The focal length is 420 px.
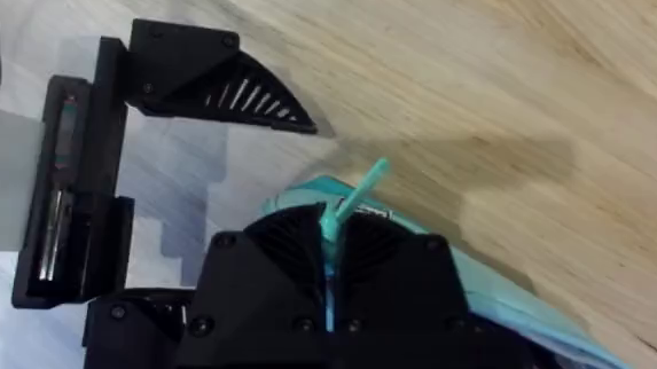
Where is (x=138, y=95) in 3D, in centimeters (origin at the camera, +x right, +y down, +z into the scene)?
(-9.0, -4.2, 19.7)

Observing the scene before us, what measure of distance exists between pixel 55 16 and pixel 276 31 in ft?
0.600

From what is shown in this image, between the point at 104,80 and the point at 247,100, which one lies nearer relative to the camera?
the point at 104,80

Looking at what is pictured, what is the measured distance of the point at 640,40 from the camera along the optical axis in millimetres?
275

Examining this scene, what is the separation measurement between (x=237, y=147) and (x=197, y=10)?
0.358ft

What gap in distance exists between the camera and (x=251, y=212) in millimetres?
309

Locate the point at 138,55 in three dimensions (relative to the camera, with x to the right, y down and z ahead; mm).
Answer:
(-91, -62, 199)

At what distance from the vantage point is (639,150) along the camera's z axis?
276mm

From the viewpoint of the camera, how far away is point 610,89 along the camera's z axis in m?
0.278

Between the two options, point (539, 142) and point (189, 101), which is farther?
point (539, 142)

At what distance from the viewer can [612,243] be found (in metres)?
0.277

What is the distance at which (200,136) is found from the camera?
314 millimetres

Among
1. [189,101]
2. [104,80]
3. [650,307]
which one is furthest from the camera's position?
[650,307]

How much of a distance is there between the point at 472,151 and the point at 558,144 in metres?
0.056

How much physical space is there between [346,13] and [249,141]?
117mm

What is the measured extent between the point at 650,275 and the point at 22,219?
353 millimetres

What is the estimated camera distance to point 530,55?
11.19 inches

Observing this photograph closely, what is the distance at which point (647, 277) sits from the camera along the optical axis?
27.5cm

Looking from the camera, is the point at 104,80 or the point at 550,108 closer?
the point at 104,80

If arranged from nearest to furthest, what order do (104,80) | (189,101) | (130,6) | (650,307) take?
1. (104,80)
2. (189,101)
3. (650,307)
4. (130,6)

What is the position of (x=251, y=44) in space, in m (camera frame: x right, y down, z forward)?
(-0.057, -0.104, 0.309)

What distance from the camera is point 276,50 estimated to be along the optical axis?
0.307m

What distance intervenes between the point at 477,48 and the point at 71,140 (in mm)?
251
